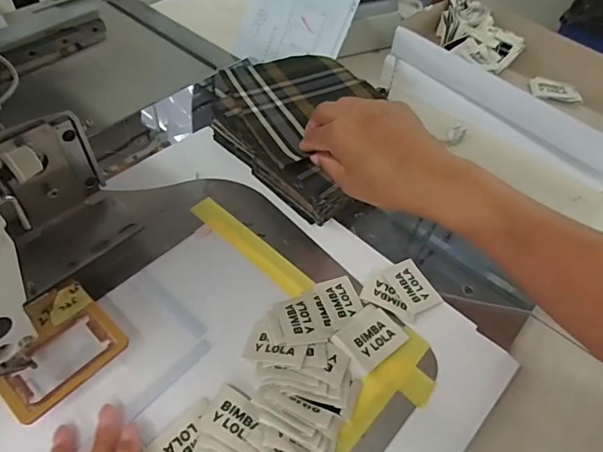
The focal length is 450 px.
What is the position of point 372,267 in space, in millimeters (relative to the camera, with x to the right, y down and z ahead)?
(63, 37, 402)

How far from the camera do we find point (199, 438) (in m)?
0.302

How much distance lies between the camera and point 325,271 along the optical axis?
40.1cm

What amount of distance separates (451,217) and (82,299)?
285mm

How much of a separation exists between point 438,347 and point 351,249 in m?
0.114

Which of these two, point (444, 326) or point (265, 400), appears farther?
point (444, 326)

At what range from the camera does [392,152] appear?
32.9 cm

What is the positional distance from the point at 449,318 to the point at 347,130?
0.176 meters

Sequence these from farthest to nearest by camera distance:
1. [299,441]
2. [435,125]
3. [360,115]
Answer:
[435,125] > [360,115] > [299,441]

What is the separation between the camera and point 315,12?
57.0 centimetres

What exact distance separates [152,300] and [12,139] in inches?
6.26

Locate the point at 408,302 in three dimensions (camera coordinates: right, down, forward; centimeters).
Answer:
(9.0, 6.4, 37.8)

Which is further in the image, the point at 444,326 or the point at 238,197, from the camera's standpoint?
the point at 238,197

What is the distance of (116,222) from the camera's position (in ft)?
1.304

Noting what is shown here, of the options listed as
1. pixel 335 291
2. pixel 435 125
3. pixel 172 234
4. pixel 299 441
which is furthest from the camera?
pixel 435 125

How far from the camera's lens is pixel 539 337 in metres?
0.378

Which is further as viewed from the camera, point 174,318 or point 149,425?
point 174,318

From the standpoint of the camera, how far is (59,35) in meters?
0.540

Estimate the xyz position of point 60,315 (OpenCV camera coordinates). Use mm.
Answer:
(-181, 67, 337)

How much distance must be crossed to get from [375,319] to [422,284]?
5.9 cm

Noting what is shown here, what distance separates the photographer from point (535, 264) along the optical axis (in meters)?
0.309

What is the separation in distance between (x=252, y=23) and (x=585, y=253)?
1.657 ft

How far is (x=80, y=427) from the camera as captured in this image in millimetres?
307
